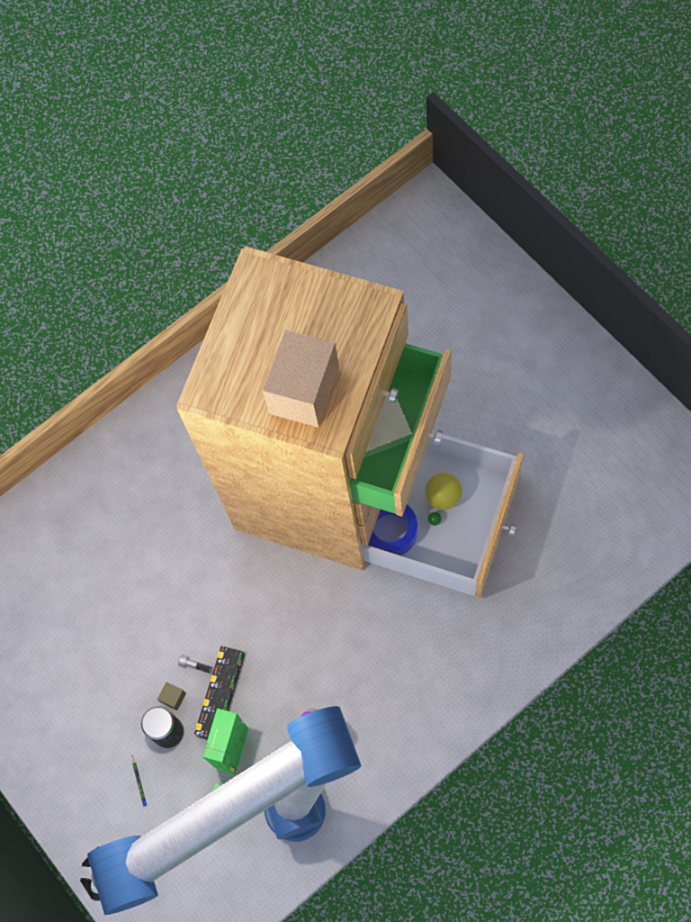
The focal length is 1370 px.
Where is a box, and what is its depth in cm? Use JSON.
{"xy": [219, 688], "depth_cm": 282.1}
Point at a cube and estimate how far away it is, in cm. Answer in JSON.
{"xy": [171, 696], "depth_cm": 281.8}
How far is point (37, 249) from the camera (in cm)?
401.8
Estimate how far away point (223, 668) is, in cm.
283.5
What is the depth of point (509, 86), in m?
4.104
